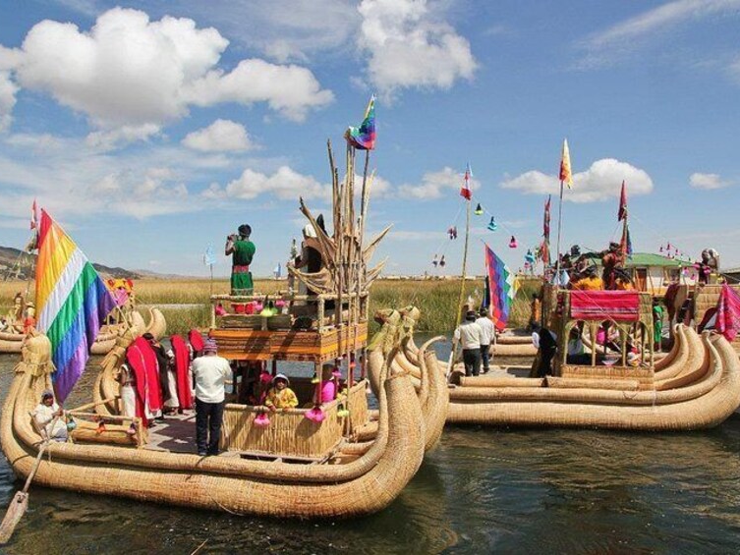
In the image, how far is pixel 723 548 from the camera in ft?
26.2

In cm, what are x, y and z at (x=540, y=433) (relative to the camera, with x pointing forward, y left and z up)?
(1304, -357, -328)

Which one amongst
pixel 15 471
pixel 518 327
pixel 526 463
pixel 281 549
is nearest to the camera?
pixel 281 549

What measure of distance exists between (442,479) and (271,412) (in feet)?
11.7

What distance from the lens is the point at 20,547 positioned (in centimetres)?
806

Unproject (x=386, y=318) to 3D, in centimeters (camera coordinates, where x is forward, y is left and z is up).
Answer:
(907, -24, -60)

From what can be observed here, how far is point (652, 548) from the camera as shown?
7.96 m

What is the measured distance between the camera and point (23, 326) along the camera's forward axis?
2697 cm

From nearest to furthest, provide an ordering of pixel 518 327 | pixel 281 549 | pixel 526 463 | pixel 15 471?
pixel 281 549
pixel 15 471
pixel 526 463
pixel 518 327

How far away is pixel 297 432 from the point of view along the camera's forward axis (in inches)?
336

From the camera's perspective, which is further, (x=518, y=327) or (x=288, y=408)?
(x=518, y=327)

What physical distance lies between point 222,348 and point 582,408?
7929 mm

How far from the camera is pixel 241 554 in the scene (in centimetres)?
752

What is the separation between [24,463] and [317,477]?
4868 mm

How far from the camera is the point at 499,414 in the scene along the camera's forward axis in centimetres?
1337

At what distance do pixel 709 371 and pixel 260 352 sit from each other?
9.86 meters

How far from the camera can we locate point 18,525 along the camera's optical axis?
28.1 ft

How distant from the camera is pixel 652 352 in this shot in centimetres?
1355

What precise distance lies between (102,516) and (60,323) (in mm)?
3130

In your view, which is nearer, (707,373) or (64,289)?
(64,289)

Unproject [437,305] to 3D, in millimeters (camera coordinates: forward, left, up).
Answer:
(34090, -3722, -1569)

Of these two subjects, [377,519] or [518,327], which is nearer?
[377,519]

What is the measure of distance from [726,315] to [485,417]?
28.7ft
